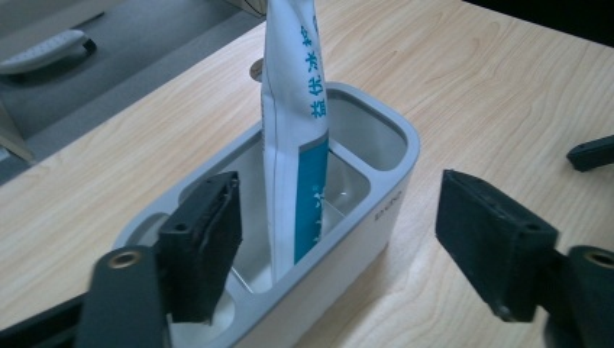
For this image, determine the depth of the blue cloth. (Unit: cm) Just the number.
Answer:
Not in this picture.
What's the distance to the point at (48, 248) from the camera position (cm)? Just the number.
Answer:
27.3
